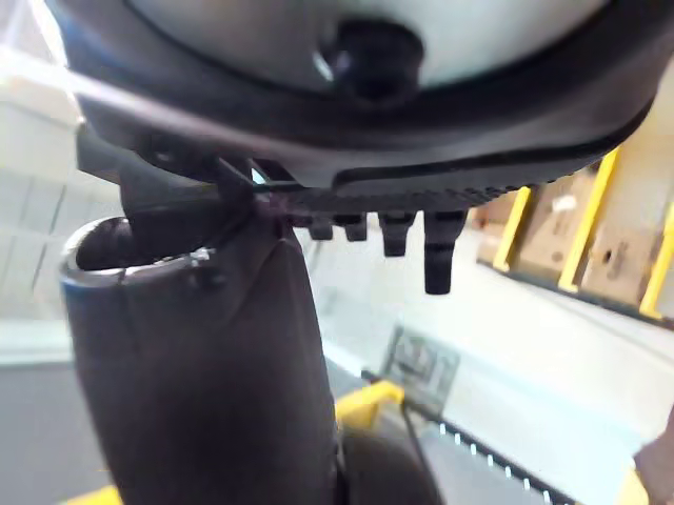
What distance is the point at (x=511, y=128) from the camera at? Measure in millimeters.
About 55 mm from the camera.
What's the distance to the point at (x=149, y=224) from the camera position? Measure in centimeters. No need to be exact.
The depth is 7 cm.
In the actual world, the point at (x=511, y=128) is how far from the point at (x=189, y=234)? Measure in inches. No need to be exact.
3 in or so.
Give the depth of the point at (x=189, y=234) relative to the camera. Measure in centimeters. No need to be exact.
Estimated at 7 cm.
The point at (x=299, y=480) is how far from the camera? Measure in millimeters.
I'd estimate 78 mm.
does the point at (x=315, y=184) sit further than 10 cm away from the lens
no
